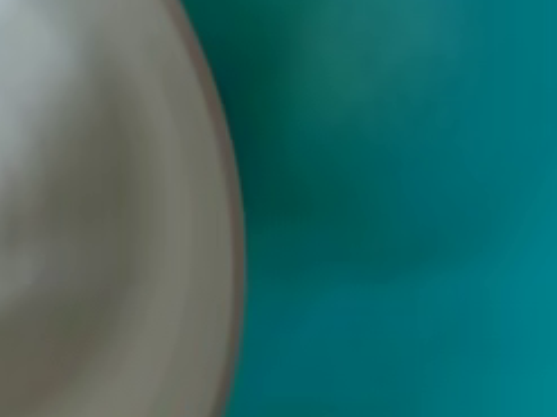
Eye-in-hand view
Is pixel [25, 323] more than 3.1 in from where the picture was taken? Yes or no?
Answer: yes
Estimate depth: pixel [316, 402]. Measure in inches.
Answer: 5.3 in
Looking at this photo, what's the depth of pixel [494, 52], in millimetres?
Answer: 127 mm
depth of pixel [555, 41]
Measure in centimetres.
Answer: 12.8 cm
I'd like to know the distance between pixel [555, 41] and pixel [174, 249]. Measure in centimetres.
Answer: 7.2 cm
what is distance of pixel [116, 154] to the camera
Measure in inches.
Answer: 5.0 in
